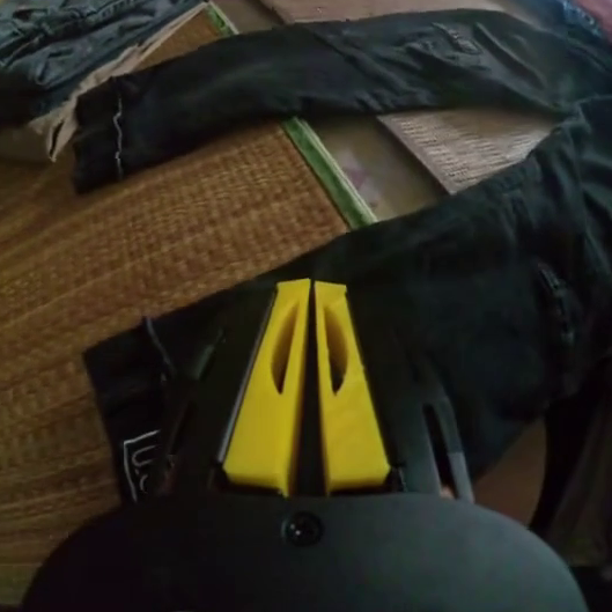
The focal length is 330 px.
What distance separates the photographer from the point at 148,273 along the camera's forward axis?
224mm

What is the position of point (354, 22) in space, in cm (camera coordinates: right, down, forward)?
(7.1, -41.7, 36.8)

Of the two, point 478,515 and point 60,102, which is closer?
point 478,515

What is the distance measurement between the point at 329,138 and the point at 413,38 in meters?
0.267

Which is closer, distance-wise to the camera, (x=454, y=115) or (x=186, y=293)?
(x=186, y=293)

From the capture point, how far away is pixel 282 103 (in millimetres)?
275

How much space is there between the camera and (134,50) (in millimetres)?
313

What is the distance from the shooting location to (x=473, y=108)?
320 mm

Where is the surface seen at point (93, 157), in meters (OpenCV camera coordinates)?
(-0.200, -0.134, 0.248)

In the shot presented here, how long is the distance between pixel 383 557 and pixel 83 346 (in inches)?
9.25

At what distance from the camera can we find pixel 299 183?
0.254 metres

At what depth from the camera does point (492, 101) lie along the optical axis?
1.058 feet

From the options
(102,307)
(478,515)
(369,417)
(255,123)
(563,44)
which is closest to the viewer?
(478,515)

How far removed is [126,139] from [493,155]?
0.369 metres

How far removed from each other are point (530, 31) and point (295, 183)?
0.632 m

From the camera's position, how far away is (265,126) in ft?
0.911

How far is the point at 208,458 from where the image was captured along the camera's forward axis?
2.55 inches

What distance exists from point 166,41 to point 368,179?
0.362 metres

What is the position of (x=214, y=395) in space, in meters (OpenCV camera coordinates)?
(-0.023, 0.022, 0.079)

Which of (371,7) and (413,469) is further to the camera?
(371,7)

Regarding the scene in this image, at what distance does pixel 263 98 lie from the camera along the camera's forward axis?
27.4 centimetres

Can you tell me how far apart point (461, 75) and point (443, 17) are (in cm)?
22.4

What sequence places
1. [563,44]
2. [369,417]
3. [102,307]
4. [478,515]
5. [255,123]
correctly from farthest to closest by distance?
[563,44]
[255,123]
[102,307]
[369,417]
[478,515]
